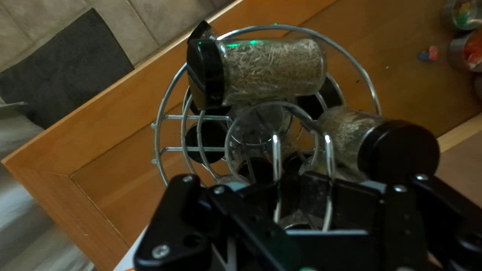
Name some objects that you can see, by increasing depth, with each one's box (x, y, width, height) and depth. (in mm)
1. glass spice jar: [187, 38, 139, 71], 172 mm
2. metal tin: [447, 31, 35, 41], 464 mm
3. small red blue object: [418, 46, 20, 16], 468 mm
4. dark gray mat: [0, 9, 134, 119], 1264 mm

